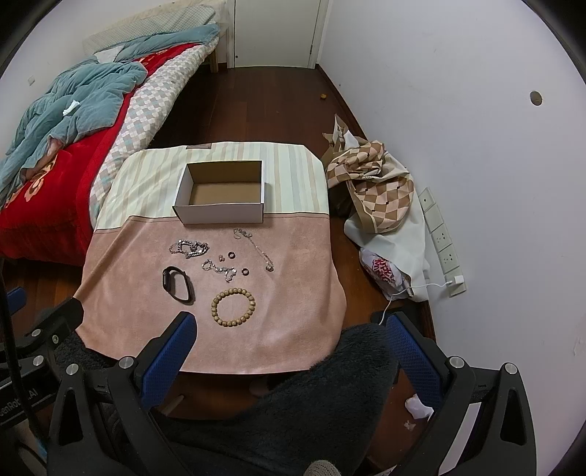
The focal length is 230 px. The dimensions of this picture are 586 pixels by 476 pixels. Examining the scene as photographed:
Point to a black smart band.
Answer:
[178,283]

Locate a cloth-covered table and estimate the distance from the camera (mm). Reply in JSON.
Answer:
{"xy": [300, 293], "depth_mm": 426}

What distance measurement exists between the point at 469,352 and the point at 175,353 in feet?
3.008

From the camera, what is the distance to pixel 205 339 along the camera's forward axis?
0.369m

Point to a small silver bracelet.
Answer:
(219,270)

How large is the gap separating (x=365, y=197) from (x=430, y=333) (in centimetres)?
65.0

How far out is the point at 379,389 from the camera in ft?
1.001

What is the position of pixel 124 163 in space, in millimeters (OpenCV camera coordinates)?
(-515, -264, 521)

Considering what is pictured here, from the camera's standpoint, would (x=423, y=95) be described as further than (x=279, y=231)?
Yes

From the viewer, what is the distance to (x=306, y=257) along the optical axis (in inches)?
18.07

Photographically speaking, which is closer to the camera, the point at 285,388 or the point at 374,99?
the point at 285,388

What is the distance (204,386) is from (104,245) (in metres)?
0.602

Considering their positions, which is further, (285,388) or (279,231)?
(279,231)

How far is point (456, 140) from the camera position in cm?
58.7

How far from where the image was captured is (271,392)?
341mm

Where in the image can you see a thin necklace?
(256, 249)

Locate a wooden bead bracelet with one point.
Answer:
(233, 307)

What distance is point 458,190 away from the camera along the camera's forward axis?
632 mm

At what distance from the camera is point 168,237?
442 mm

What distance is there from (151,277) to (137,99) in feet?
2.665

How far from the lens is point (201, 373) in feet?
1.128

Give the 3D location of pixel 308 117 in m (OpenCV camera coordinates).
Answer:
(0.126, -0.938, 1.420)

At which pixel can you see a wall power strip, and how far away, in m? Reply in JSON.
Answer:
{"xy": [443, 241], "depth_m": 0.733}
